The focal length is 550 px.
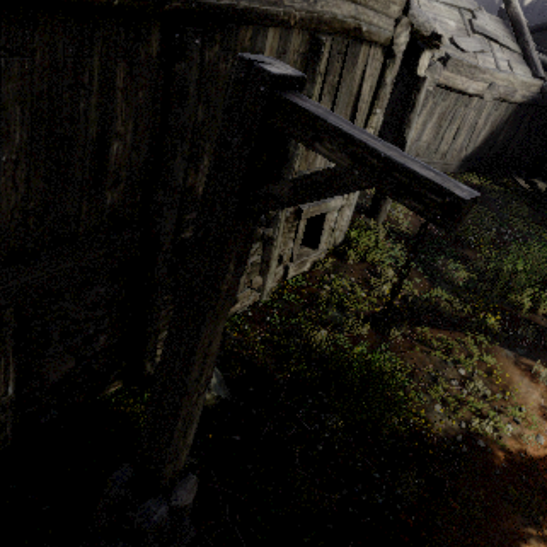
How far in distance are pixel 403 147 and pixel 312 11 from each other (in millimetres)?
5458

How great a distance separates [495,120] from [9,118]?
14570mm

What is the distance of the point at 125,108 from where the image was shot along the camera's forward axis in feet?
16.4

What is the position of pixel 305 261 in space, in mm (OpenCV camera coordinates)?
(630, -237, 9799)

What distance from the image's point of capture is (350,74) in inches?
311

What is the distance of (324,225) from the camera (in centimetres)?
985

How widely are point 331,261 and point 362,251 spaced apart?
1146 mm

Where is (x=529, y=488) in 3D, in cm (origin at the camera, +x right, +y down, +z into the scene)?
(348, 290, 720)

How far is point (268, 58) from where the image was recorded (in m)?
3.11

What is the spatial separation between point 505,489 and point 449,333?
300 cm

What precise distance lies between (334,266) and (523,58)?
1057 centimetres

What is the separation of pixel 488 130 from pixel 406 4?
882 centimetres

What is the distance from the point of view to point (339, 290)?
969cm

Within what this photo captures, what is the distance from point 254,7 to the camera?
5465mm

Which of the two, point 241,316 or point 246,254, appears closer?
point 246,254

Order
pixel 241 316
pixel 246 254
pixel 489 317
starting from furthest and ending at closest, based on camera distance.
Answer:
pixel 489 317 → pixel 241 316 → pixel 246 254

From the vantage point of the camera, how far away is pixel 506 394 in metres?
8.49

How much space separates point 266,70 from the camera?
290 cm

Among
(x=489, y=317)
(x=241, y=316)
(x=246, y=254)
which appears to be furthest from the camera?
(x=489, y=317)

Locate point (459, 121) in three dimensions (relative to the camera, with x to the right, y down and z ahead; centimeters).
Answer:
(537, -438, 1478)

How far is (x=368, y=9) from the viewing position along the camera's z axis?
7342 millimetres
